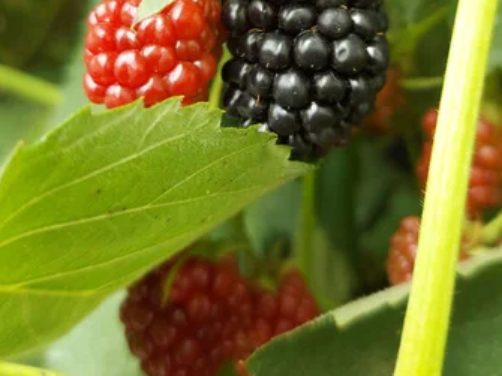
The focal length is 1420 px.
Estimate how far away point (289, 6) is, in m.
0.170
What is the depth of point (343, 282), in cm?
22.9
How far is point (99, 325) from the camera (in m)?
0.219
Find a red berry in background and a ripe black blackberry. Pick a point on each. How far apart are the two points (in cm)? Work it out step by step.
Red berry in background: pixel (152, 45), depth ≈ 16.9 cm
Ripe black blackberry: pixel (306, 42), depth ≈ 16.9 cm
Difference in the image plane ≈ 1.8 cm
Depth difference = 16.9 − 16.9 = 0.0 cm
Total distance = √(difference in the image plane² + depth difference²) = √(1.8² + 0.0²) = 1.8 cm
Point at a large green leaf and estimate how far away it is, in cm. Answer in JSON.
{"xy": [98, 217], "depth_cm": 15.7}
